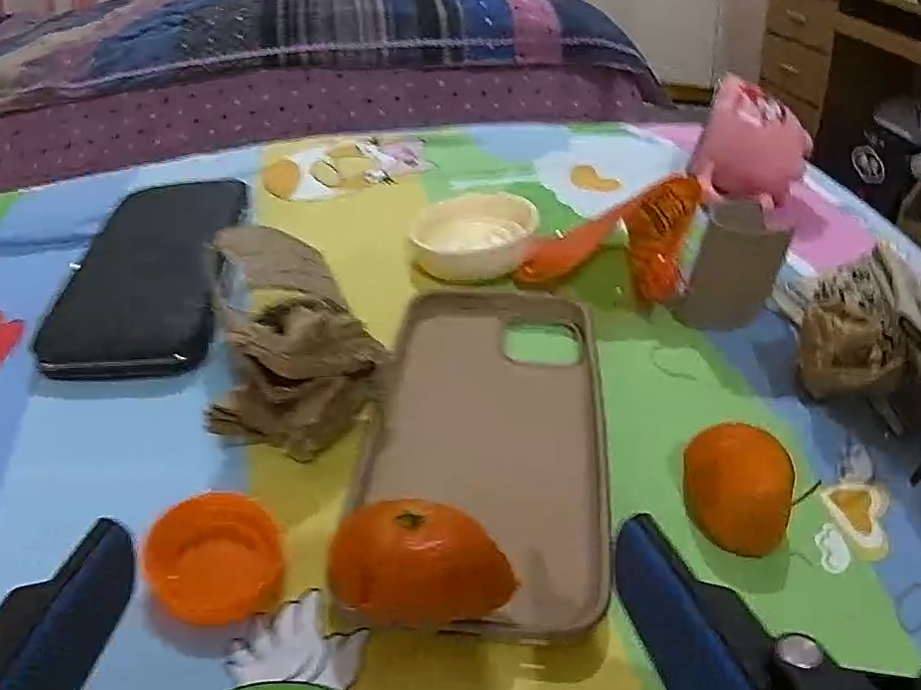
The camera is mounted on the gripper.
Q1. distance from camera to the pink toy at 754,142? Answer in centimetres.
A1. 30.7 cm

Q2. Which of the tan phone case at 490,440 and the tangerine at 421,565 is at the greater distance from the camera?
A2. the tan phone case

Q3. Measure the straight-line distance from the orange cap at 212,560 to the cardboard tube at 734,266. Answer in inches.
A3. 8.7 in

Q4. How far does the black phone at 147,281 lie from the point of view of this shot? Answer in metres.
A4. 0.266 m

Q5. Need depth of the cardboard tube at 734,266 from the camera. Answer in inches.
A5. 8.6 in

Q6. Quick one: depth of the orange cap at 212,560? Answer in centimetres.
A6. 16.4 cm

